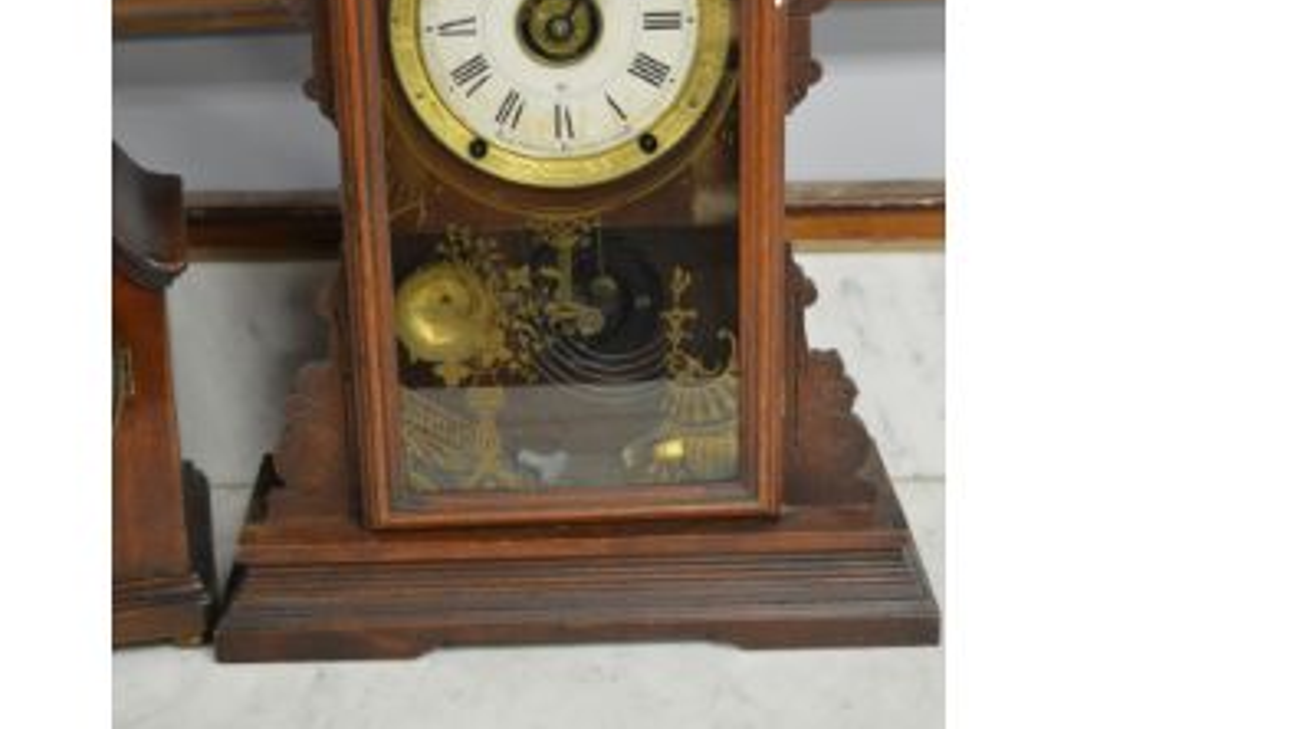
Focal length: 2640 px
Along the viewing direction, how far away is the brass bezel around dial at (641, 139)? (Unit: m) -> 1.37
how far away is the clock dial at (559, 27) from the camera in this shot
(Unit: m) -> 1.36
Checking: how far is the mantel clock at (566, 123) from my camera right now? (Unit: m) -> 1.37
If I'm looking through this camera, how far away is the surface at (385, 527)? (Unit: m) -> 1.42
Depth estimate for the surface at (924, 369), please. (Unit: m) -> 1.61
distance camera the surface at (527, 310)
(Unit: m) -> 1.41
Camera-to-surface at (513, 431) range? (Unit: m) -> 1.42
